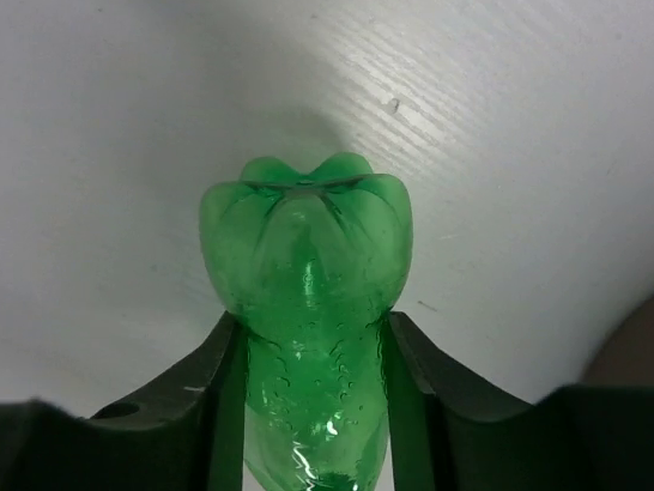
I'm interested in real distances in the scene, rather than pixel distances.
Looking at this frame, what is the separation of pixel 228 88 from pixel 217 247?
6.0 cm

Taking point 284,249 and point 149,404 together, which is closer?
point 149,404

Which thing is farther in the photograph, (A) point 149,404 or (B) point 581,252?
(B) point 581,252

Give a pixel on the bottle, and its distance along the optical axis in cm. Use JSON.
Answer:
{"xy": [310, 316], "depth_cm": 11.7}

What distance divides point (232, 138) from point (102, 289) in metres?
0.077

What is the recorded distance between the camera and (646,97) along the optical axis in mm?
168

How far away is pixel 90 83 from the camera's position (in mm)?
148

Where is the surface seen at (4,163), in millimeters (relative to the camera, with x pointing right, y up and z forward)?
(-108, 27, 155)

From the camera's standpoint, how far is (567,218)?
185mm

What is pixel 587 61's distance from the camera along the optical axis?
16.1cm

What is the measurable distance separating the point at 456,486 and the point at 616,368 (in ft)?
0.546

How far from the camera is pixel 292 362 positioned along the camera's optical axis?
0.123 metres

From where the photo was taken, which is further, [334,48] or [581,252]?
[581,252]

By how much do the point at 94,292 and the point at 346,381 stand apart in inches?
4.28

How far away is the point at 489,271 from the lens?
191 mm

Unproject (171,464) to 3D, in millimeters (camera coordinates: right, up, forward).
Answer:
(-23, -33, 70)

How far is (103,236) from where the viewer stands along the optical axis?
0.555 ft

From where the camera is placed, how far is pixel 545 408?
0.141 ft
